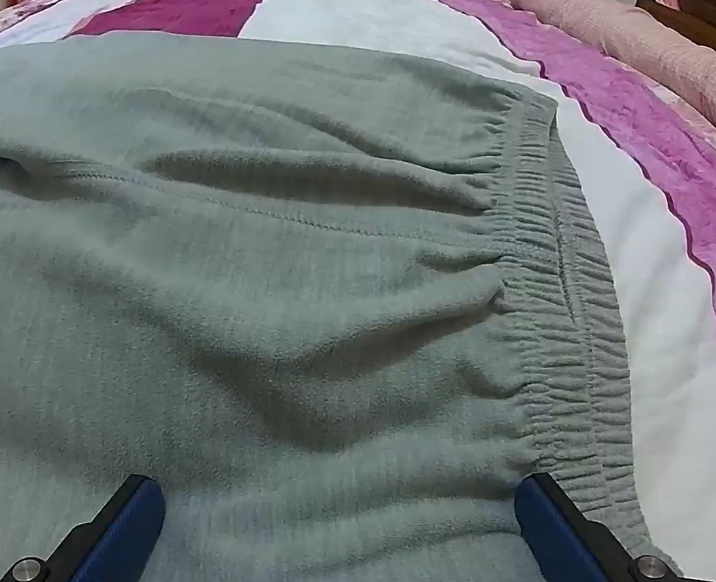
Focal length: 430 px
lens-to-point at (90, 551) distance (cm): 5.6
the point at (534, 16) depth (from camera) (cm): 91.7
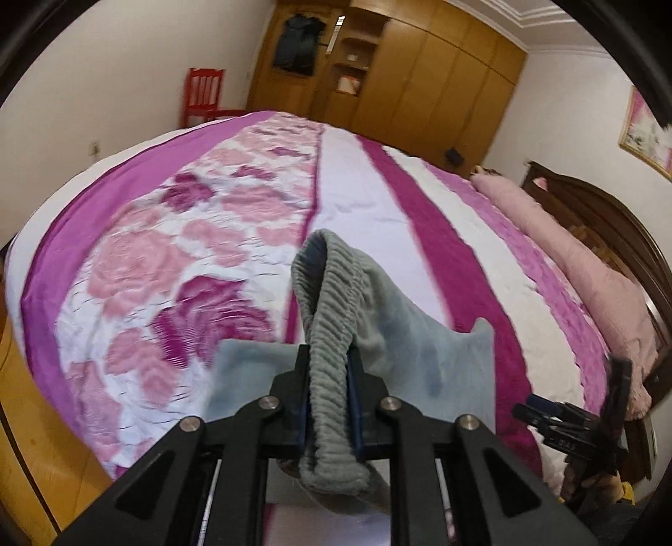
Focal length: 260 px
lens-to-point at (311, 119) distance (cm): 266.0
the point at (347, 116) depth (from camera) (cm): 240.1
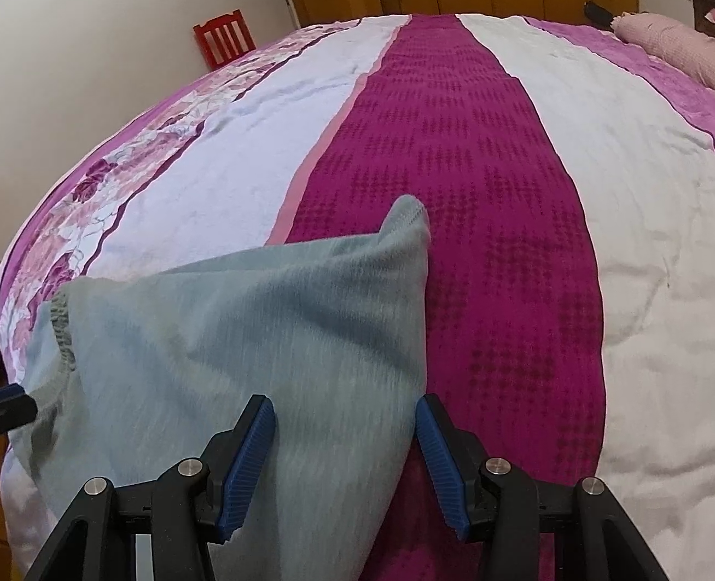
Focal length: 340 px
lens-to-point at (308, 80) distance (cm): 39.0
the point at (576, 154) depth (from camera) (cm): 19.6
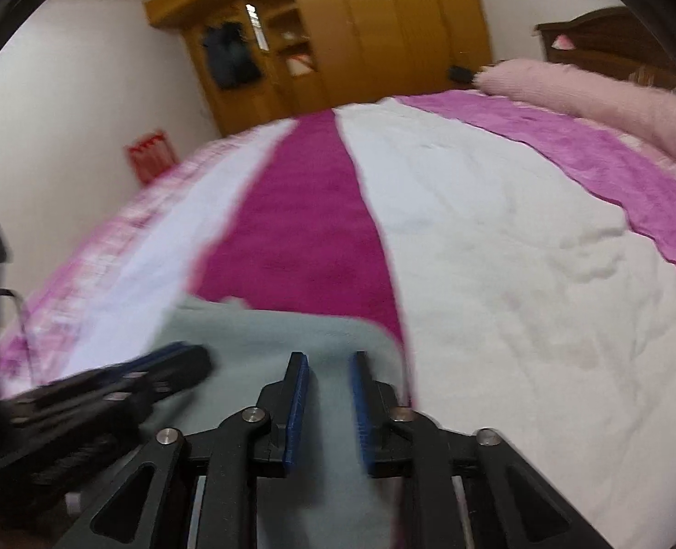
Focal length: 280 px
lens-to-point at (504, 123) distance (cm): 44.5
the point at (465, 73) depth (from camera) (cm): 182.8
